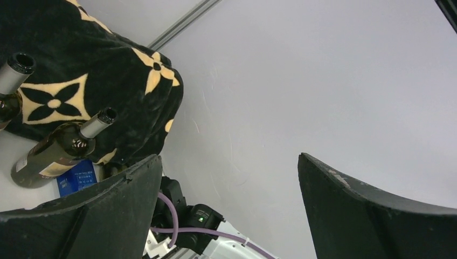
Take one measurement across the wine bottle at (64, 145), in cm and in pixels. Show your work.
Physical size ≈ 7.1 cm
Endpoints: (54, 131), (76, 163)
Apparent size = sqrt((76 - 54)^2 + (163 - 131)^2) = 39 px
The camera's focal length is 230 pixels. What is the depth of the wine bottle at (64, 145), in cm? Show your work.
Depth = focal length * physical size / apparent size = 230 * 7.1 / 39 = 41.9 cm
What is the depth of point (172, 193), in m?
0.438
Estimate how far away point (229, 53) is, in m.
0.810
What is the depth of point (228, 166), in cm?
83.2
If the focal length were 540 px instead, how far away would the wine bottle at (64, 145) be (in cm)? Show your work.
Depth = focal length * physical size / apparent size = 540 * 7.1 / 39 = 98.3 cm
